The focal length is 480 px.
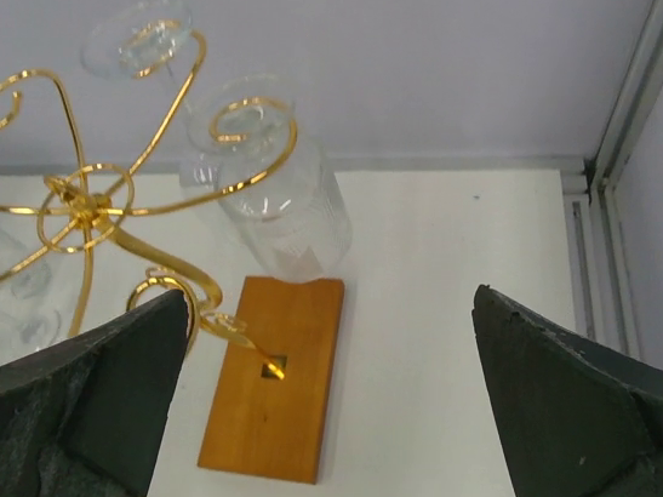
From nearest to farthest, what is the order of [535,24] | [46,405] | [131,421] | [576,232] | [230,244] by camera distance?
[46,405]
[131,421]
[535,24]
[576,232]
[230,244]

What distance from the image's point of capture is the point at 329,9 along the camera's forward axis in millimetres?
484

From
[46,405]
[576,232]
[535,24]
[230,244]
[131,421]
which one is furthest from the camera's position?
[230,244]

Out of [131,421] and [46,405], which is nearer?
[46,405]

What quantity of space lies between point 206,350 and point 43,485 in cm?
49.7

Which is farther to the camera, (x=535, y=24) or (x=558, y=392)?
(x=535, y=24)

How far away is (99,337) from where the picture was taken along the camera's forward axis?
0.337 feet

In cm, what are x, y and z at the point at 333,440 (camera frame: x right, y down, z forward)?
(0.3, 19.1, 47.6)

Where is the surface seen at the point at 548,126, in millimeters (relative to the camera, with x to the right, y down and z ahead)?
(263, -148, 563)

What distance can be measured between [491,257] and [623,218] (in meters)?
0.164

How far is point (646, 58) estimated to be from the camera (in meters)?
0.444

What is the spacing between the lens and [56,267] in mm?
678

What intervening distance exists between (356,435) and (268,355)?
124 millimetres

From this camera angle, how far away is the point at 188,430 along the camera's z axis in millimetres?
514

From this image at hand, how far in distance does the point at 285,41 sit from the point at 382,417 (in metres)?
0.418

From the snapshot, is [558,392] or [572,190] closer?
[558,392]

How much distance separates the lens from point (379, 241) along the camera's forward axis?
22.83 inches

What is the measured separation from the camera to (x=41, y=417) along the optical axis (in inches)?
3.02

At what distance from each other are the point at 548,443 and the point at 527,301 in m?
0.437

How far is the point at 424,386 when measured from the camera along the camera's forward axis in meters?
0.482

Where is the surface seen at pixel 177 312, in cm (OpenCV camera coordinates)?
(-4.4, 1.8, 13.9)

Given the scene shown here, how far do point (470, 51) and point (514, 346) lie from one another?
459 mm

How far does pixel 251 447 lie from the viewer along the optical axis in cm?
47.1
